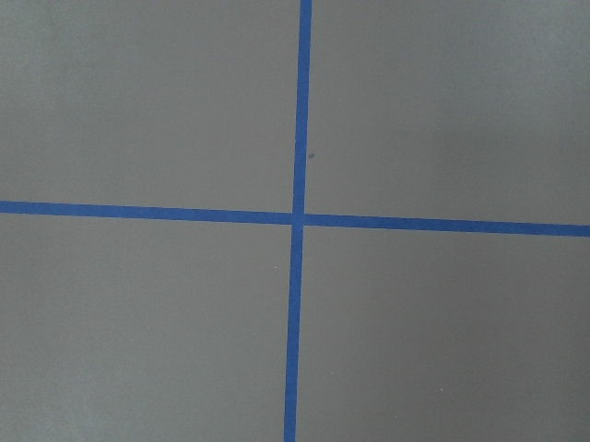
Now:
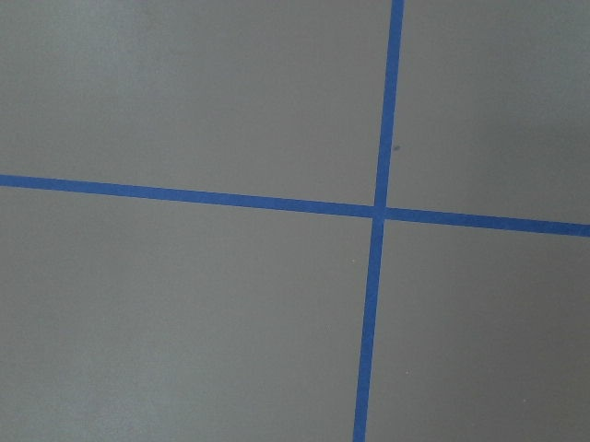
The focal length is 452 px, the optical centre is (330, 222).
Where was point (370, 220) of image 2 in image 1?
[289, 227]
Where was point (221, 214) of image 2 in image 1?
[139, 227]
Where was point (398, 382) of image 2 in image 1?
[324, 382]
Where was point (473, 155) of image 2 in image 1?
[385, 160]
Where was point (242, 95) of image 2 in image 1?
[156, 107]
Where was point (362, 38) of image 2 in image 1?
[274, 49]
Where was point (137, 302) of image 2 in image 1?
[55, 322]
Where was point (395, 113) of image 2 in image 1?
[309, 122]
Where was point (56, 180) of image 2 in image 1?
out of view
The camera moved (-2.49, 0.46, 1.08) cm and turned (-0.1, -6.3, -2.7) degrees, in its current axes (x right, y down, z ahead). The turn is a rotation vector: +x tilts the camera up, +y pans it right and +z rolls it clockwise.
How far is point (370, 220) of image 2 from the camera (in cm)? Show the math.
In image 1: (289, 227)
Lens distortion: small
With the camera's turn undone = (289, 227) rotated by (0.1, 6.3, 2.7) degrees = (339, 225)
Parallax in x = 339 − 370 = -31 px
Pixels from centre = 339 − 330 = 9 px
Depth = (focal length × move right − pixels from centre × move ahead) ÷ parallax = (452 × (-2.49) − 9 × 1.08) ÷ (-31) = (-1125.48 − 9.72) ÷ (-31) = -1135.2 ÷ (-31) = 36.6 cm
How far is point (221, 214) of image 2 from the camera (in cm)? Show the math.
In image 1: (139, 227)
Lens distortion: small
With the camera's turn undone = (139, 227) rotated by (0.1, 6.3, 2.7) degrees = (195, 219)
Parallax in x = 195 − 221 = -26 px
Pixels from centre = 195 − 330 = -135 px
Depth = (focal length × move right − pixels from centre × move ahead) ÷ parallax = (452 × (-2.49) − (-135) × 1.08) ÷ (-26) = (-1125.48 − (-145.8)) ÷ (-26) = -979.68 ÷ (-26) = 37.7 cm
